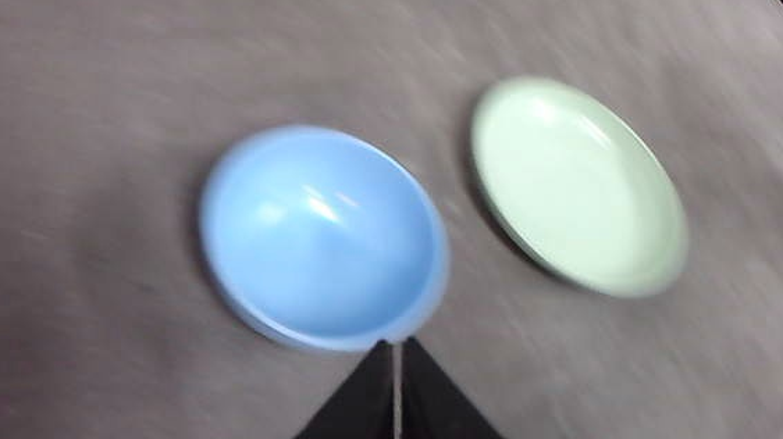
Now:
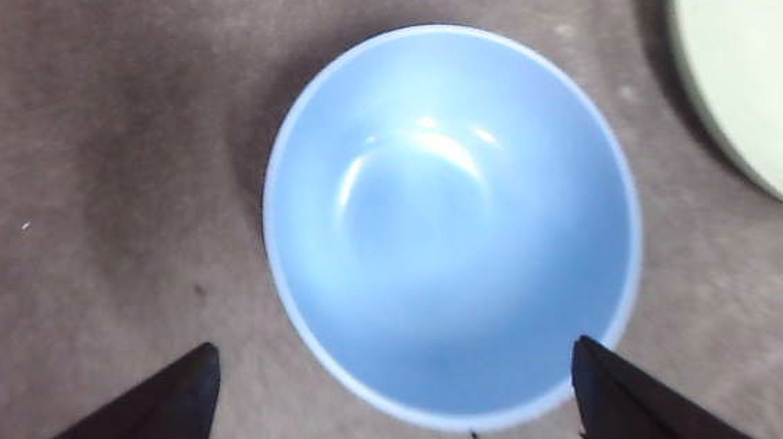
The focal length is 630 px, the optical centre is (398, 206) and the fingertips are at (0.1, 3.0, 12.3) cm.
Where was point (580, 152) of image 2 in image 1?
[408, 217]
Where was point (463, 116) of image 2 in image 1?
[336, 189]
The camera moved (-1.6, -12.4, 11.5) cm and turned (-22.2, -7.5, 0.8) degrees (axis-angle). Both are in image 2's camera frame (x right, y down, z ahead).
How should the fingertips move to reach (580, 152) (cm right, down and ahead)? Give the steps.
Match in image 1: (408, 217)
Lens distortion: small
Corrected for the turn = (408, 217) rotated by (22.2, 7.5, -0.8) degrees = (494, -41)
Shift in y = -41 - 152 = -193 px
Pixels from centre = -41 - 206 = -247 px
Depth = (focal length × move down - pixels from centre × move ahead) / shift = (630 × (-12.4) - (-247) × 11.5) / (-193) = (-7812 - (-2840.5)) / (-193) = -4971.5 / (-193) = 25.8 cm
Right of the camera = (x - centre x) × depth / focal length = (580 - 398) × 25.8 / 630 = 7.5 cm
Down from the camera = (y - centre y) × depth / focal length = (152 - 206) × 25.8 / 630 = -2.2 cm
From the fingertips = (right, down, depth) - fingertips = (7.5, -2.2, 25.8) - (0.1, 3.0, 12.3) = (7.4, -5.2, 13.5) cm
Between the fingers? no
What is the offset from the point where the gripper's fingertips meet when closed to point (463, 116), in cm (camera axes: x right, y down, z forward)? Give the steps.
Match in image 1: (336, 189)
Lens distortion: small
Corrected for the turn = (336, 189) rotated by (22.2, 7.5, -0.8) degrees = (416, -70)
Shift in y = -70 - 116 = -186 px
Pixels from centre = -70 - 206 = -276 px
Depth = (focal length × move down - pixels from centre × move ahead) / shift = (630 × (-12.4) - (-276) × 11.5) / (-186) = (-7812 - (-3174)) / (-186) = -4638 / (-186) = 24.9 cm
Right of the camera = (x - centre x) × depth / focal length = (463 - 398) × 24.9 / 630 = 2.6 cm
Down from the camera = (y - centre y) × depth / focal length = (116 - 206) × 24.9 / 630 = -3.6 cm
From the fingertips = (right, down, depth) - fingertips = (2.6, -3.6, 24.9) - (0.1, 3.0, 12.3) = (2.5, -6.6, 12.6) cm
Between the fingers? no
